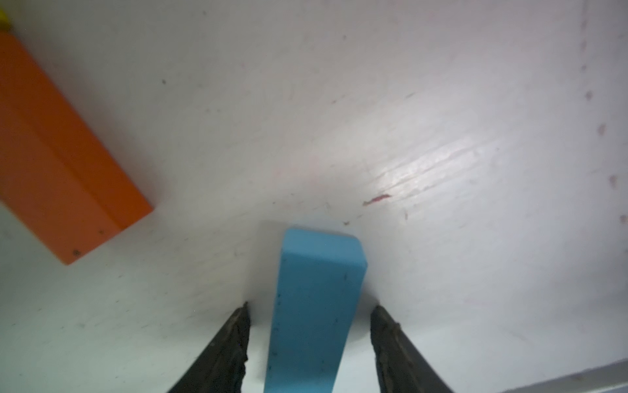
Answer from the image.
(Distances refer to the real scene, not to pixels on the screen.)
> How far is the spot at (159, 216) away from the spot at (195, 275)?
27 mm
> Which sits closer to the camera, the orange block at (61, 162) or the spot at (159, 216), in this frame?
the orange block at (61, 162)
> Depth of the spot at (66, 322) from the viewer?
105 mm
